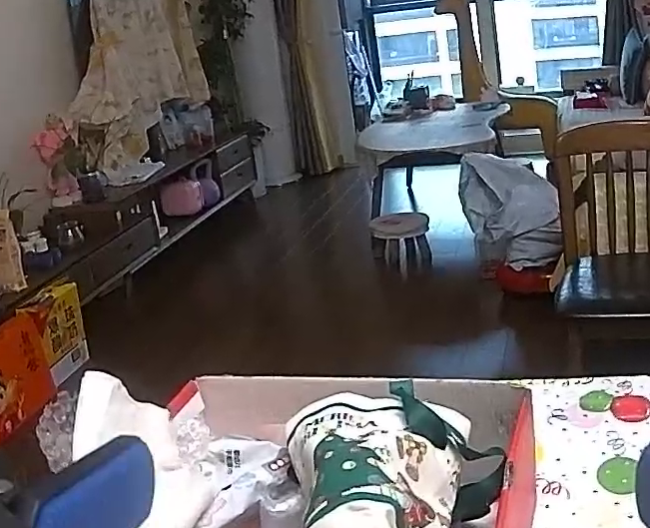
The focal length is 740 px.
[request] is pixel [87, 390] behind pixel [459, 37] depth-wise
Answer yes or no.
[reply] no
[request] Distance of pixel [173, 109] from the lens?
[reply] Maybe 408 centimetres.
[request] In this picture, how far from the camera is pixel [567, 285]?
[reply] Somewhere near 172 centimetres.
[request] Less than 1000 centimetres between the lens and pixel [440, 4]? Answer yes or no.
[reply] yes
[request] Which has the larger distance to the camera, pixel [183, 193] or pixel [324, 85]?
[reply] I think pixel [324, 85].
